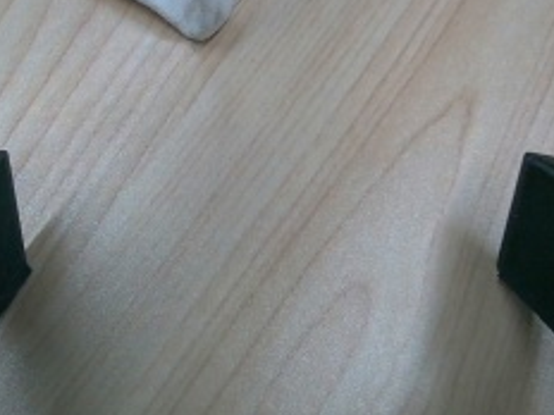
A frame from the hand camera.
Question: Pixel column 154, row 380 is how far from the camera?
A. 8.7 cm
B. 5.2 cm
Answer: A.

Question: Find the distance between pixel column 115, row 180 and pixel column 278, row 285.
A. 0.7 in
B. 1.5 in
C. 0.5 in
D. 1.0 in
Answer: B.

